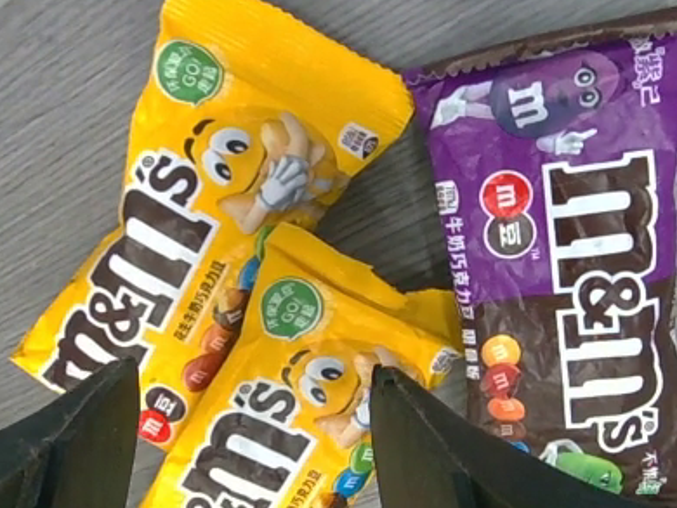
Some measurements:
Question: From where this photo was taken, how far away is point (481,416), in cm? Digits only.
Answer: 17.2

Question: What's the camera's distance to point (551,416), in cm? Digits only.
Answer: 16.8

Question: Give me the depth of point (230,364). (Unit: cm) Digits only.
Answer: 17.3

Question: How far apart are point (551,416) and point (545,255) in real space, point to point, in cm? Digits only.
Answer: 3.9

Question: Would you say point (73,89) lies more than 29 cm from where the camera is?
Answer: no

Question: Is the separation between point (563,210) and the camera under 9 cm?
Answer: no

